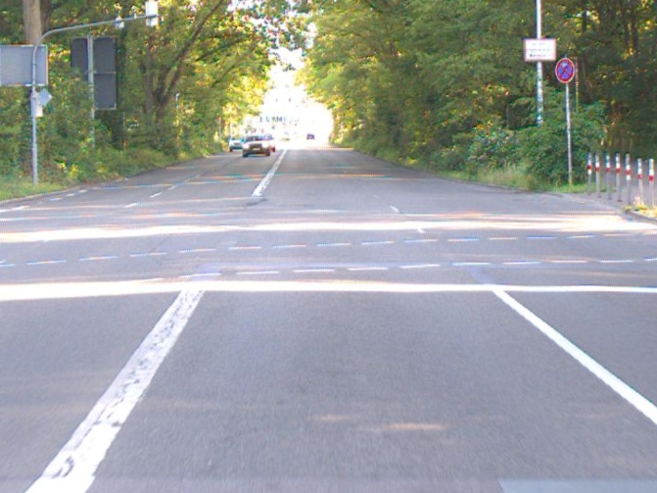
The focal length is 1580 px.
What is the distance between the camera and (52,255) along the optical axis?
22599 mm

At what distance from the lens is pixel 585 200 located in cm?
3513

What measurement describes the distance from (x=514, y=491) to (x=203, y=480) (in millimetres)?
1369

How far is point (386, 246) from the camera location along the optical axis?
22.2m

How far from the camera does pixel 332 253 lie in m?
20.8

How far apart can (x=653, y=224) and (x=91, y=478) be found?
20.5 m

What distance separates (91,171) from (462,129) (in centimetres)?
1455

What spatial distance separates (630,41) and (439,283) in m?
60.0

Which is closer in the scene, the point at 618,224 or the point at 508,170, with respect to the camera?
the point at 618,224

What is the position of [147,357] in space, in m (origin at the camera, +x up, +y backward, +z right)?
(-0.73, -11.03, -1.25)

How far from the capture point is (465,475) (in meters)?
7.20

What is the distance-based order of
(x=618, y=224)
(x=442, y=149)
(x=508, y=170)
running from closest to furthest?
1. (x=618, y=224)
2. (x=508, y=170)
3. (x=442, y=149)

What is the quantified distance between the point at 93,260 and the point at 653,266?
7.40 meters

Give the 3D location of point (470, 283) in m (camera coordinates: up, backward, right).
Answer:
(-0.37, -16.56, 1.49)

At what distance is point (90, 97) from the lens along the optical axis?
2499 inches

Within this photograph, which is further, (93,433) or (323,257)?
(323,257)

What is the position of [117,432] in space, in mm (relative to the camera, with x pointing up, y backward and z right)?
(-916, -8287, -1094)

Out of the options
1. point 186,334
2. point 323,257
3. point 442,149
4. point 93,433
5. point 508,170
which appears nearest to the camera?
point 93,433

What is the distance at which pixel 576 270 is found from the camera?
18239 mm

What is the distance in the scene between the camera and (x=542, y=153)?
41.5 metres

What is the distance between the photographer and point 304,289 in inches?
629

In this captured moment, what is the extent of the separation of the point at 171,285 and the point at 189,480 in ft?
31.5
